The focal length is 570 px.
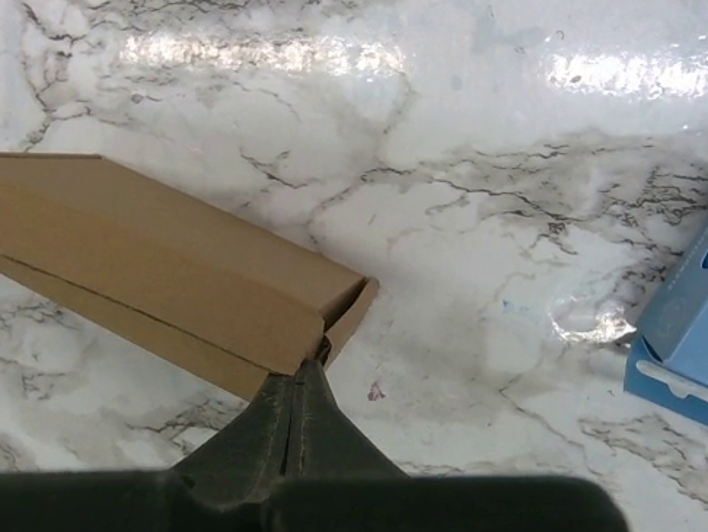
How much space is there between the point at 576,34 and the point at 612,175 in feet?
0.156

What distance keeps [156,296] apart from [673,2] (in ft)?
0.589

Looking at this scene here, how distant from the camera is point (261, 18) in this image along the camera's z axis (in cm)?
21.4

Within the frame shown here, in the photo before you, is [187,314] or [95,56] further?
[95,56]

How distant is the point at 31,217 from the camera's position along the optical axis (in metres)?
0.157

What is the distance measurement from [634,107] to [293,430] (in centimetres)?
16.2

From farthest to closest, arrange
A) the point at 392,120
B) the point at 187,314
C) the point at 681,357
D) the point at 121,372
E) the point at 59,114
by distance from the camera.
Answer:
the point at 121,372
the point at 59,114
the point at 392,120
the point at 681,357
the point at 187,314

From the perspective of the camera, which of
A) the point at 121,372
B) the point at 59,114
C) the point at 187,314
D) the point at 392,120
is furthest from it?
the point at 121,372

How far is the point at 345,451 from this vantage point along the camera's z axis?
86mm

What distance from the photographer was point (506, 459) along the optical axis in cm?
23.0

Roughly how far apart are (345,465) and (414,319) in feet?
0.488

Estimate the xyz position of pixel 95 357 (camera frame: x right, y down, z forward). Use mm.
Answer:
(-124, 44, 265)

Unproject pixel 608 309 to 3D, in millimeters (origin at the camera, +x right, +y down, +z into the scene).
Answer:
(91, 16, 210)

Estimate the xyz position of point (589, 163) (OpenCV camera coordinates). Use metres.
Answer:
(0.080, -0.034, 0.201)

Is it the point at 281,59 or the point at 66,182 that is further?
the point at 281,59

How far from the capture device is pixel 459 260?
21.7 cm

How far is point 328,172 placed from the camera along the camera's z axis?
0.725 ft

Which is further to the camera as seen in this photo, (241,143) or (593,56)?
(241,143)

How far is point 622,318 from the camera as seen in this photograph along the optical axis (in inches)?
8.23

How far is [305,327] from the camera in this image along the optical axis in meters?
0.153

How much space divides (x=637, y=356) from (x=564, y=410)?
3.5 cm

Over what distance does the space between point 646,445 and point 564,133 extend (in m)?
0.120

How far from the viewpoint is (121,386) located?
0.265m
